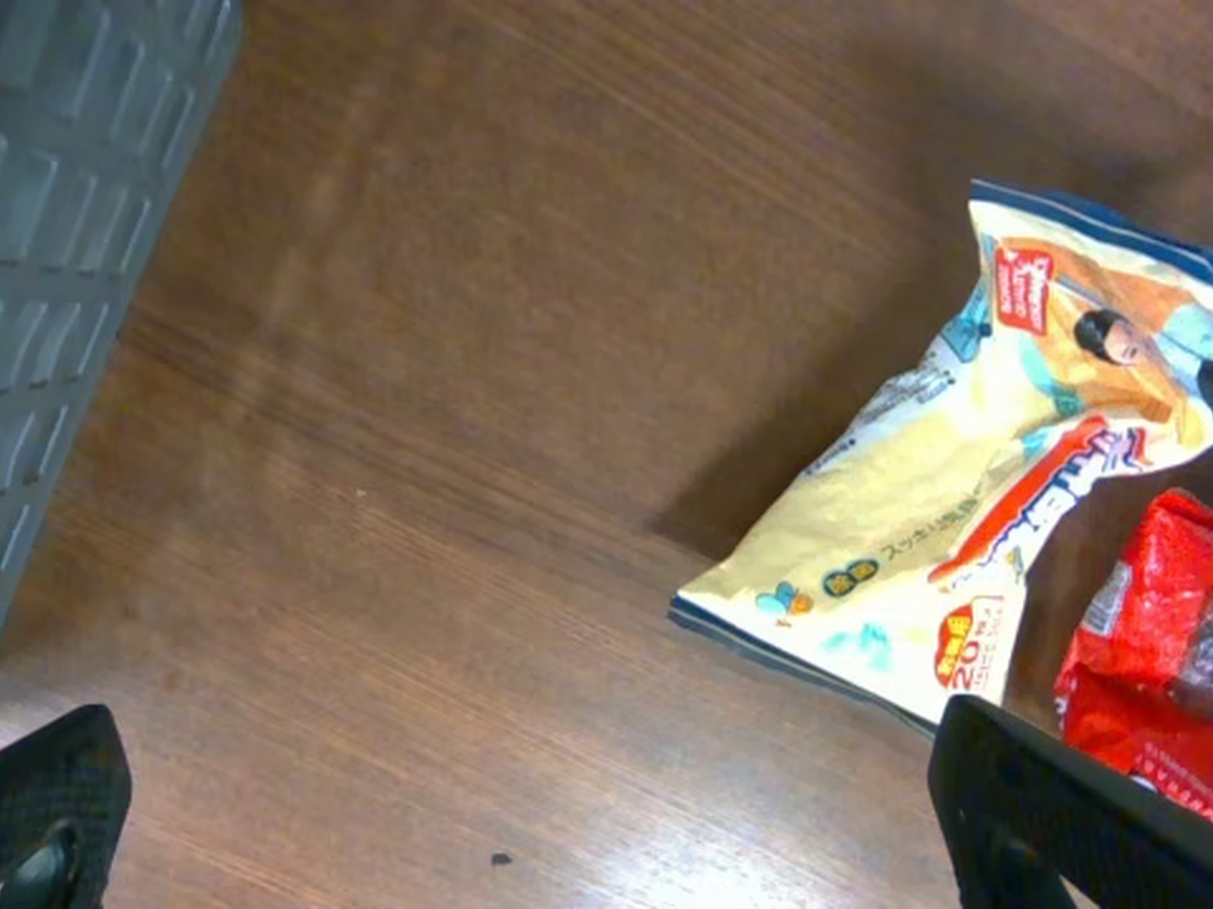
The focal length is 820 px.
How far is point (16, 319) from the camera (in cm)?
20.8
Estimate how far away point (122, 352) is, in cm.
30.9
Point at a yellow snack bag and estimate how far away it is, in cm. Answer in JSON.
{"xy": [1115, 357], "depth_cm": 23.6}
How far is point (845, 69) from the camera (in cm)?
30.4
